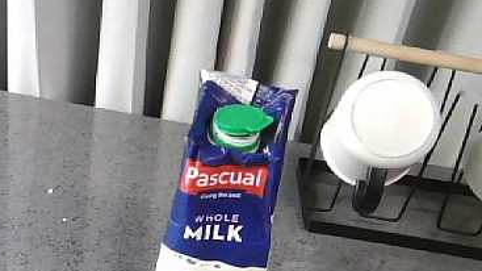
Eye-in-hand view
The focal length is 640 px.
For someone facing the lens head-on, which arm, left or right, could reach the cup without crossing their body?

left

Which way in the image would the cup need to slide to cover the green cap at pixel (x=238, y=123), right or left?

left

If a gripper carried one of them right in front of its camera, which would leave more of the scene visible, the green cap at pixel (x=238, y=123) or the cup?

the green cap

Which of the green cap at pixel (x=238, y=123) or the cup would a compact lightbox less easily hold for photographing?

the cup

